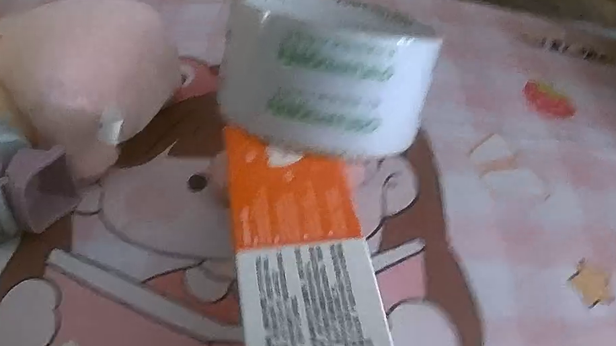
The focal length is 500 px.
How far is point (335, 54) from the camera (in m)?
0.155
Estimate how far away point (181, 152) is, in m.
0.241
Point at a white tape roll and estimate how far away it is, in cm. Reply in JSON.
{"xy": [318, 74], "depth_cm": 15.9}
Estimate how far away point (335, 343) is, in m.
0.119
